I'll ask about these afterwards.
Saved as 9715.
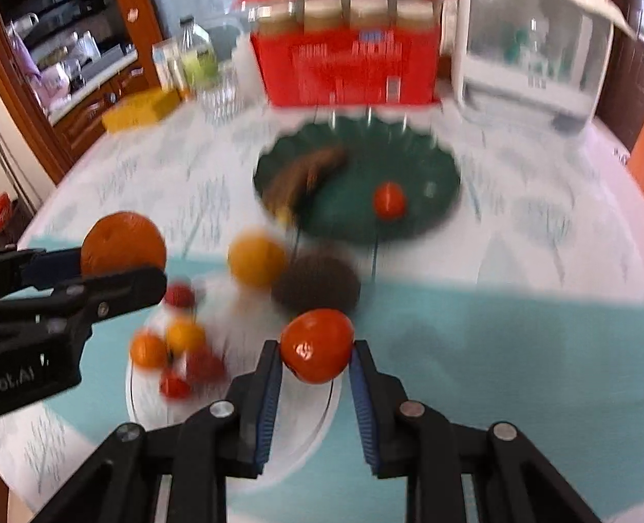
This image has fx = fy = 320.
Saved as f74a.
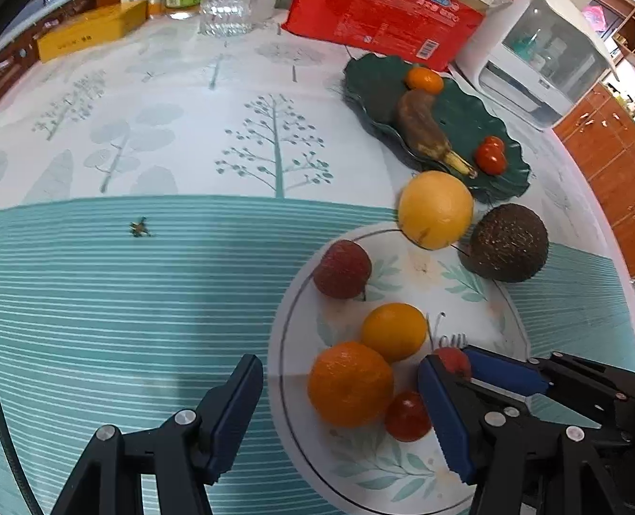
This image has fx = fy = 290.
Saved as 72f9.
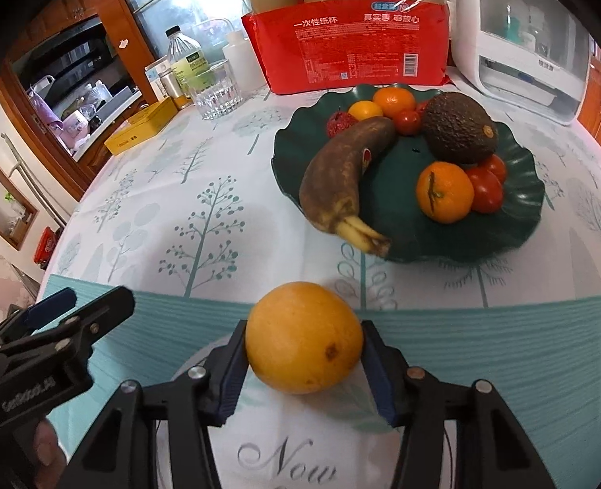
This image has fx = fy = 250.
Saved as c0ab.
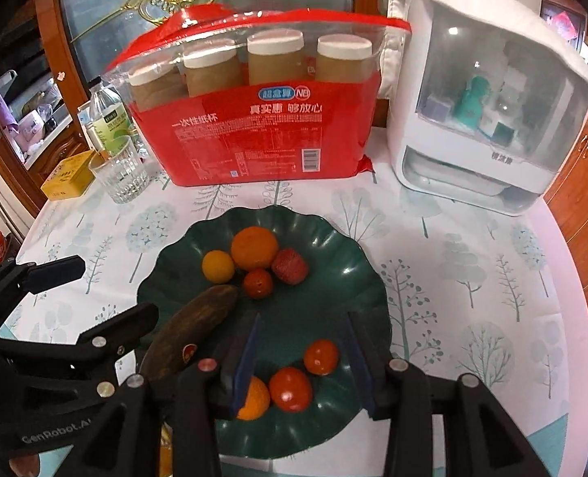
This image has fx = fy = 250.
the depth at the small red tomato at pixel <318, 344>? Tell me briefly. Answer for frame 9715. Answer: 0.111 meters from the camera.
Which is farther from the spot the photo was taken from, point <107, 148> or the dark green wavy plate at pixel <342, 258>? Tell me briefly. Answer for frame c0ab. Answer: Point <107, 148> lies farther out.
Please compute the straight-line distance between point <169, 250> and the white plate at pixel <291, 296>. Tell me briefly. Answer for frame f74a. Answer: I'd say 0.077 meters.
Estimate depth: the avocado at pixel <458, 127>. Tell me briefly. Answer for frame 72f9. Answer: It's about 0.130 meters away.
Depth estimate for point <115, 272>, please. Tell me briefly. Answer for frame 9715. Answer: Roughly 0.104 meters.
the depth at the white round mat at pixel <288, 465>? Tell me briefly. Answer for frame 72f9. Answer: About 0.093 meters.
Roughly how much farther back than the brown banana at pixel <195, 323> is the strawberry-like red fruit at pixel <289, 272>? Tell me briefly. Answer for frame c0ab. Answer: It's 0.031 meters deeper.
